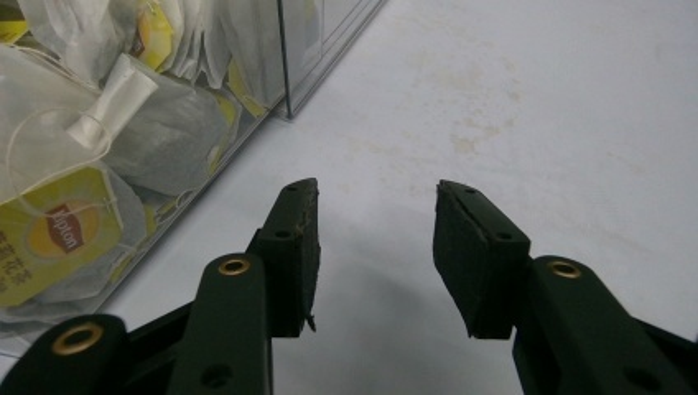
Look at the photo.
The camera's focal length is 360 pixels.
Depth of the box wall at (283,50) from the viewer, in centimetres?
13.2 cm
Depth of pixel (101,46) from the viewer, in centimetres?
8.9 cm
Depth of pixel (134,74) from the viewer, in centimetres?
9.1 cm
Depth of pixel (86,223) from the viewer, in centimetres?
9.1 cm
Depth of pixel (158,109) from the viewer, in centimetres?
10.4 cm
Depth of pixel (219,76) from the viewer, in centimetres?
12.2 cm
